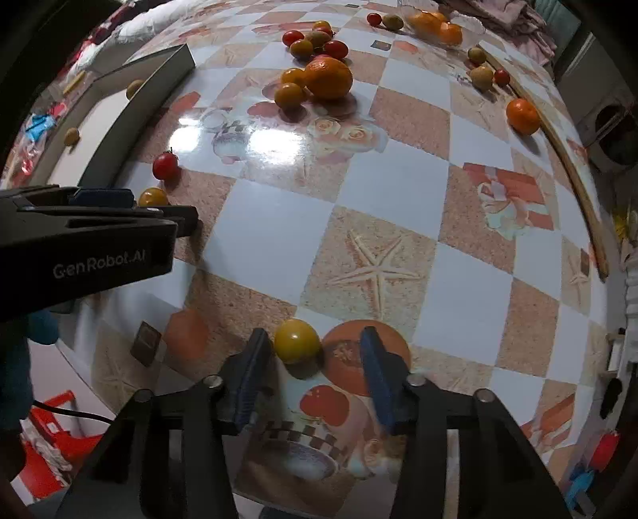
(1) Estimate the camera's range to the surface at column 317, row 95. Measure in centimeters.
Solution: 14.6cm
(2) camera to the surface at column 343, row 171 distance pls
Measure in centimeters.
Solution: 14.4cm
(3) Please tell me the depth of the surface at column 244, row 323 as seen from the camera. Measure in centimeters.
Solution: 12.9cm
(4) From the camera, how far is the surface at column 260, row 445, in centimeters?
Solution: 11.1cm
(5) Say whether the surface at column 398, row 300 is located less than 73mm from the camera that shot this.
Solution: No
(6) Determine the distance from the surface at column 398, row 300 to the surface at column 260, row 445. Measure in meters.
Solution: 0.113m
